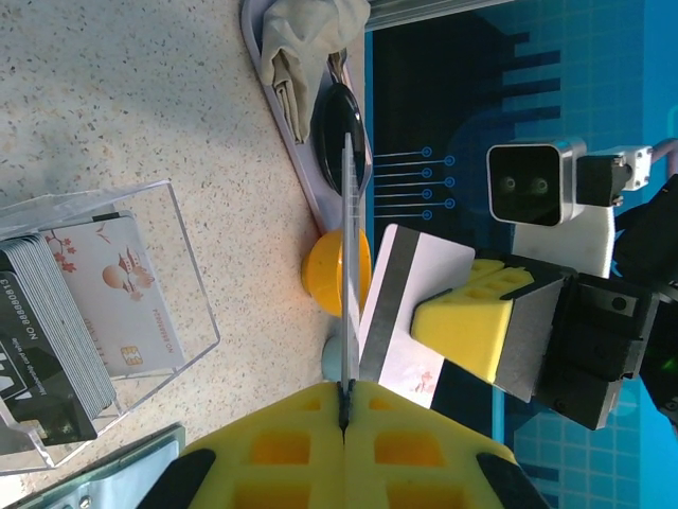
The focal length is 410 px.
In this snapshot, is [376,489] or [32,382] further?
[32,382]

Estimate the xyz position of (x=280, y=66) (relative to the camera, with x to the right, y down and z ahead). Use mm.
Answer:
(-55, -175, 383)

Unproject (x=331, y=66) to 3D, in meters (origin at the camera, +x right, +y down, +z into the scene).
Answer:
(-0.011, -0.252, 0.551)

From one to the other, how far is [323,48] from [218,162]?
240 millimetres

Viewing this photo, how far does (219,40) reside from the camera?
34.9cm

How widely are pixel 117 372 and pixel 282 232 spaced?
24.6 centimetres

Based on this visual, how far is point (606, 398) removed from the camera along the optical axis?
0.587ft

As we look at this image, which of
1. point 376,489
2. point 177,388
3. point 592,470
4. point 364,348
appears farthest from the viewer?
point 592,470

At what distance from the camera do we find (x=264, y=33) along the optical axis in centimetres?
37.3

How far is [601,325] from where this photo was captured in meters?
0.19

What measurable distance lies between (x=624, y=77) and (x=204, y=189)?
2.093ft

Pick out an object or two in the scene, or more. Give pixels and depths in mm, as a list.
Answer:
- tray [309,174]: 491 mm

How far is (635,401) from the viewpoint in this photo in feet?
2.00

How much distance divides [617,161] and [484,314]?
0.10 metres

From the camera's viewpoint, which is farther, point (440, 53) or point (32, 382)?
point (440, 53)

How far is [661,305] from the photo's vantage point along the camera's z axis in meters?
0.26

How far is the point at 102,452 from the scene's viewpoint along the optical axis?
0.817 feet

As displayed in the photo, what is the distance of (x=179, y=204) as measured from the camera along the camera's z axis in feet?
1.01
